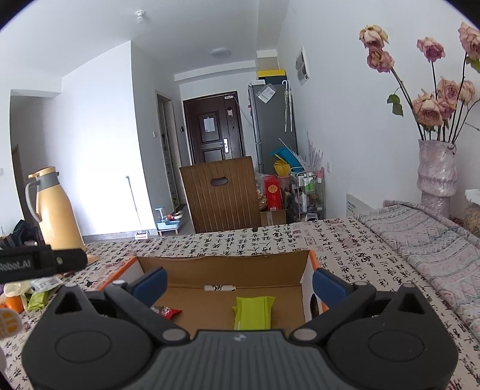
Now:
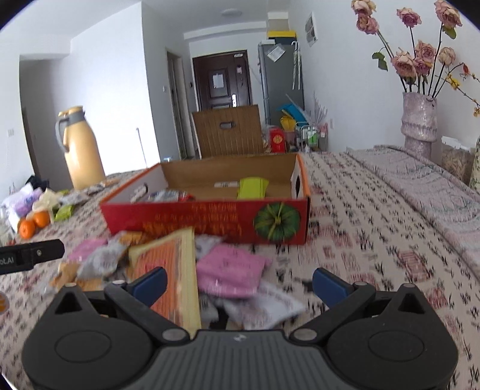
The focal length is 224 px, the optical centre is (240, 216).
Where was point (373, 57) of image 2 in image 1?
[388, 101]
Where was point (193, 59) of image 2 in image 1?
[184, 102]
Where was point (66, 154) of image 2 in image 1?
[39, 222]
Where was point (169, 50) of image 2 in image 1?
[159, 93]
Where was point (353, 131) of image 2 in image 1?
[354, 177]
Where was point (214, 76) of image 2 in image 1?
[205, 120]
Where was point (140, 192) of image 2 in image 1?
hidden
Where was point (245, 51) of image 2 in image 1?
[235, 92]
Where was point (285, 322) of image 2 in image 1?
out of view
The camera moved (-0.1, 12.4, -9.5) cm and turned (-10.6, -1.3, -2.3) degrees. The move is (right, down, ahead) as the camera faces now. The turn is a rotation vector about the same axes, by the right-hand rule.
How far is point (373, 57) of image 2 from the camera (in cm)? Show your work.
Same point in image 1: (388, 101)
Lens distortion: too large to triangulate
Depth by eye ≈ 43.3 cm
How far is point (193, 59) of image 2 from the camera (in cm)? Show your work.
Same point in image 1: (184, 102)
Lens distortion: too large to triangulate
Depth by eye ≈ 375.6 cm
